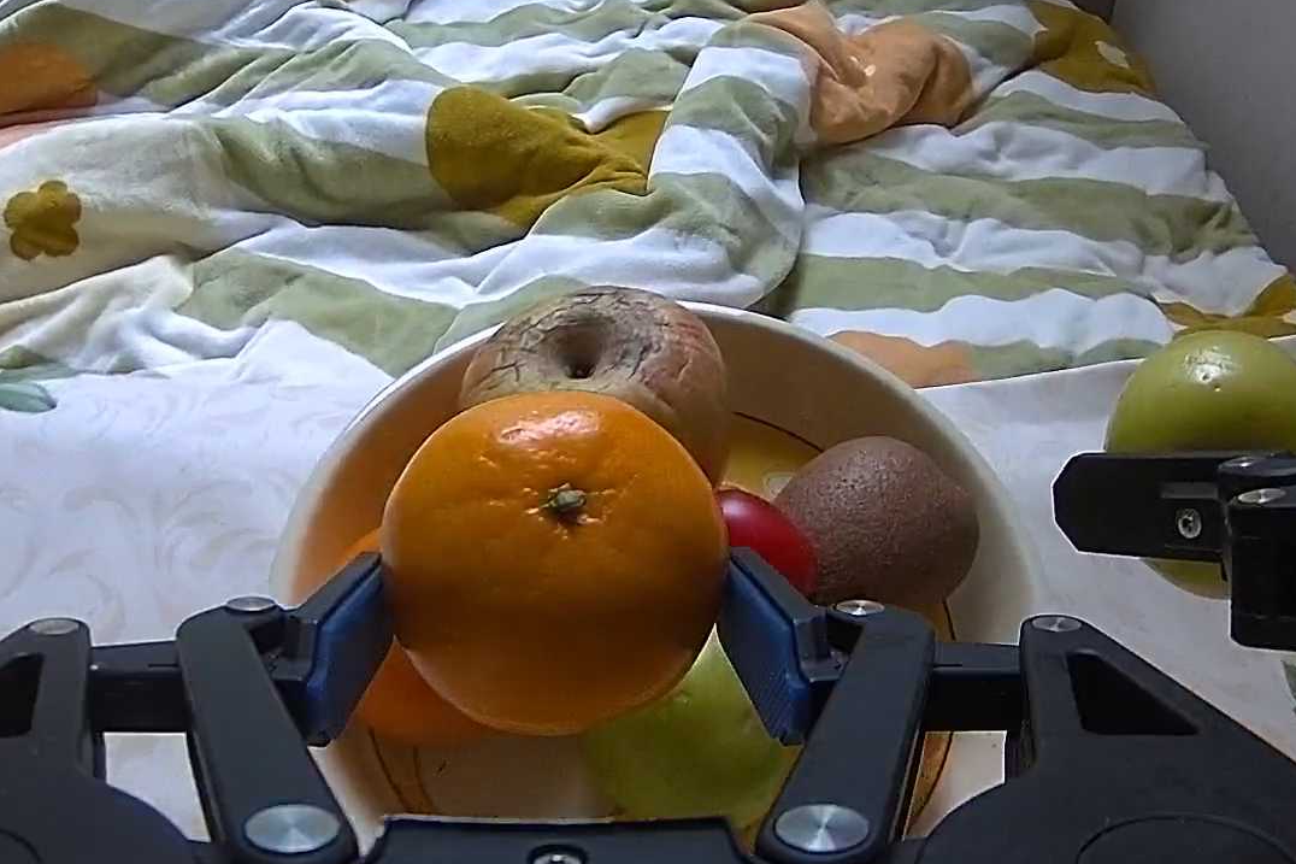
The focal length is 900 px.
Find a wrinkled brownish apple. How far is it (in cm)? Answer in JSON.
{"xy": [595, 357], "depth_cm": 22.0}
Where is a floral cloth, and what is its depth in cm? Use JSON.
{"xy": [101, 489], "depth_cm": 26.0}
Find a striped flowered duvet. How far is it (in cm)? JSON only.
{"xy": [318, 128], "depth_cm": 64.0}
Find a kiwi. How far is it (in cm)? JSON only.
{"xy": [878, 519], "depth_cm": 21.1}
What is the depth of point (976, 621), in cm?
21.8
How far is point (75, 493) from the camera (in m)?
0.258
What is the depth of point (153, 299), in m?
0.569
